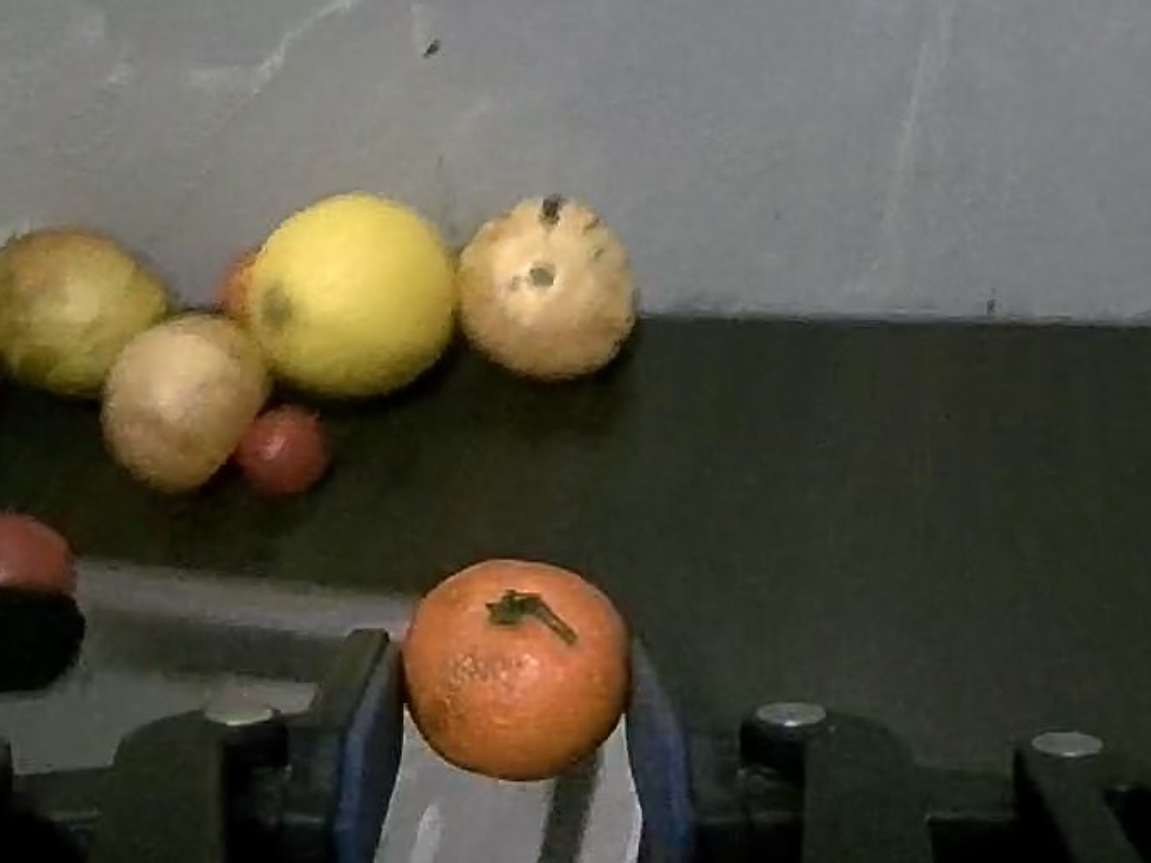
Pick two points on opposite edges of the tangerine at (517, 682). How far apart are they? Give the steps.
Actual size ~ 2.4 cm
Edges: (517, 560), (517, 780)
Apparent size = 780 - 560 = 220 px
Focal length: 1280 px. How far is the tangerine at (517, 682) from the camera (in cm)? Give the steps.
Distance from the camera = focal length * actual size / apparent size = 1280 * 2.4 / 220 = 14.0 cm
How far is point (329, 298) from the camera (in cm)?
32.5
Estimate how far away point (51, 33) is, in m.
0.359
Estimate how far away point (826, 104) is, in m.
0.329
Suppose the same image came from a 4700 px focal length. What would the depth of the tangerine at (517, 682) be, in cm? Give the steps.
Distance from the camera = focal length * actual size / apparent size = 4700 * 2.4 / 220 = 51.3 cm
